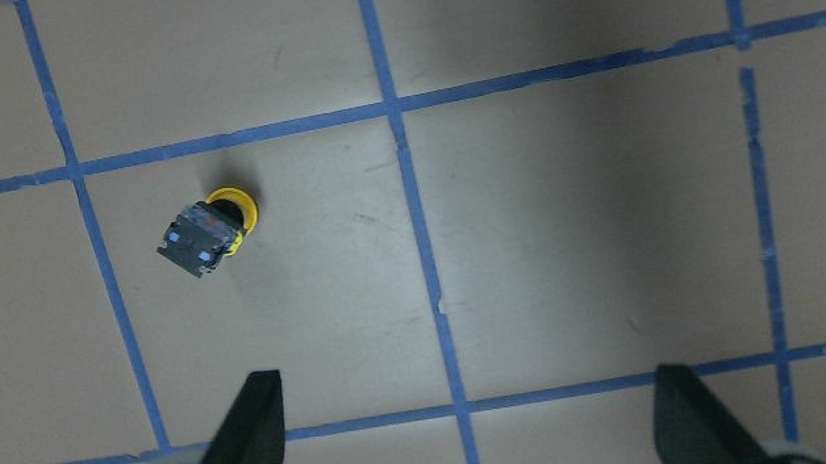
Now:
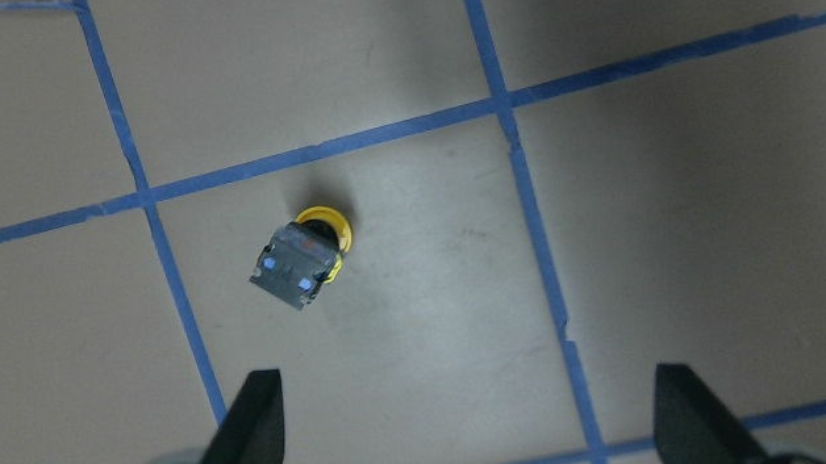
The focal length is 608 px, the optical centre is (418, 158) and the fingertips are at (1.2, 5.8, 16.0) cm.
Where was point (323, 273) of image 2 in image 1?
[222, 247]
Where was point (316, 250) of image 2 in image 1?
[218, 227]
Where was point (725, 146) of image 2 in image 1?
[577, 155]
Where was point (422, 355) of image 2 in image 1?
[316, 320]
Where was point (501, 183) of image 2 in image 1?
[389, 176]
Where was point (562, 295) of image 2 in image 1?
[437, 274]
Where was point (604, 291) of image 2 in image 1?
[472, 272]
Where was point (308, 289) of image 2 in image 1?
[207, 261]
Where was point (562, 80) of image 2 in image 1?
[444, 91]
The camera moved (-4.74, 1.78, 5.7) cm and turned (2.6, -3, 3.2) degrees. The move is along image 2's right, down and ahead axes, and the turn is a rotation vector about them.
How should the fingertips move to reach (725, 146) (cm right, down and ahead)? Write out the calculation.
In image 1: (577, 155)
Lens distortion: small
Corrected for the turn = (577, 155) rotated by (-2.6, 3, -3.2) degrees = (612, 173)
Parallax in x = 612 − 725 = -113 px
Pixels from centre = 612 − 418 = 194 px
Depth = (focal length × move right − pixels from centre × move ahead) ÷ parallax = (608 × (-4.74) − 194 × 5.7) ÷ (-113) = (-2881.92 − 1105.8) ÷ (-113) = -3987.72 ÷ (-113) = 35.3 cm
Right of the camera = (x − centre x) × depth ÷ focal length = (725 − 418) × 35.3 ÷ 608 = 17.8 cm
Down from the camera = (y − centre y) × depth ÷ focal length = (146 − 158) × 35.3 ÷ 608 = -0.7 cm
Offset = (right, down, depth) − fingertips = (17.8, -0.7, 35.3) − (1.2, 5.8, 16.0) = (16.6, -6.5, 19.3) cm
Between the fingers? no
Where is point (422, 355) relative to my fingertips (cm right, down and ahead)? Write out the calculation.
In image 1: (316, 320)
Lens distortion: small
Corrected for the turn = (316, 320) rotated by (-2.6, 3, -3.2) degrees = (357, 353)
Parallax in x = 357 − 422 = -65 px
Pixels from centre = 357 − 418 = -61 px
Depth = (focal length × move right − pixels from centre × move ahead) ÷ parallax = (608 × (-4.74) − (-61) × 5.7) ÷ (-65) = (-2881.92 − (-347.7)) ÷ (-65) = -2534.22 ÷ (-65) = 39.0 cm
Right of the camera = (x − centre x) × depth ÷ focal length = (422 − 418) × 39.0 ÷ 608 = 0.3 cm
Down from the camera = (y − centre y) × depth ÷ focal length = (355 − 158) × 39.0 ÷ 608 = 12.6 cm
Offset = (right, down, depth) − fingertips = (0.3, 12.6, 39.0) − (1.2, 5.8, 16.0) = (-0.9, 6.8, 23.0) cm
Between the fingers? no
